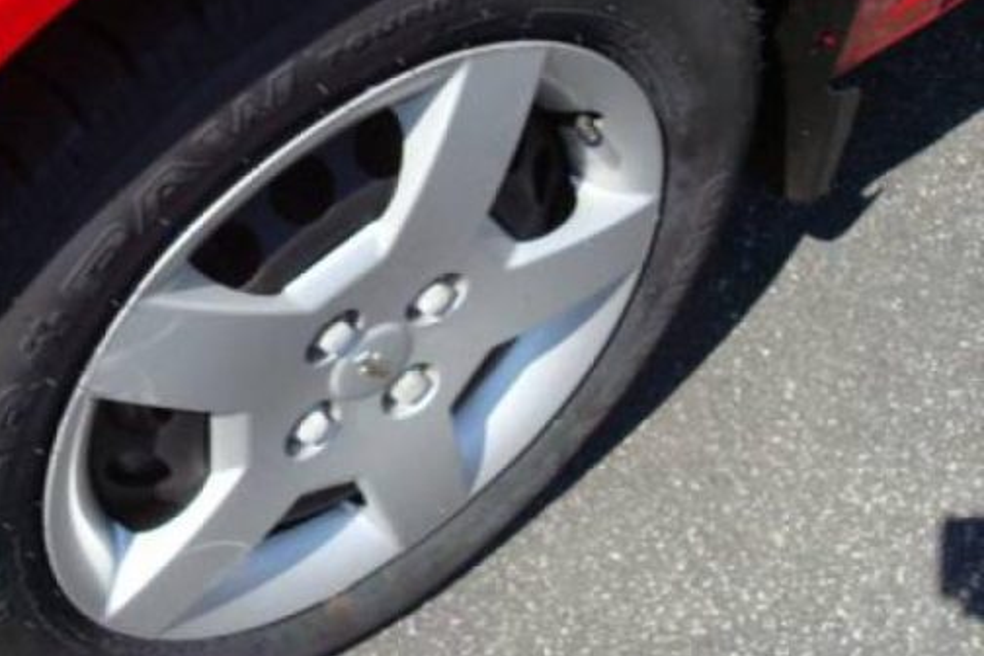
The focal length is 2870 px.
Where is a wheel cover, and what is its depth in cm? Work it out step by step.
Position in the image: (362, 352)
Edge pixels: (81, 610), (637, 88)
Span in the image = sqrt((637 - 81)**2 + (610 - 88)**2) = 763 px
Physical span ~ 41.8 cm
Depth = focal length * physical span / span in the image = 2870 * 41.8 / 763 = 157.2 cm
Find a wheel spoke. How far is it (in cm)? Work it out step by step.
Position in the image: (457, 155)
Edge pixels: (405, 264), (512, 49)
Span in the image = sqrt((512 - 405)**2 + (264 - 49)**2) = 240 px
Physical span ~ 12.5 cm
Depth = focal length * physical span / span in the image = 2870 * 12.5 / 240 = 149.5 cm
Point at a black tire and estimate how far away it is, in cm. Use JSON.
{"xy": [170, 143], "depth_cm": 136.6}
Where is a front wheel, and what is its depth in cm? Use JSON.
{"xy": [284, 274], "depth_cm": 150.6}
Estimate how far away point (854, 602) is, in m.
1.780
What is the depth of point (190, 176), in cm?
138.1
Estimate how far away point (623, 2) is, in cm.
149.7
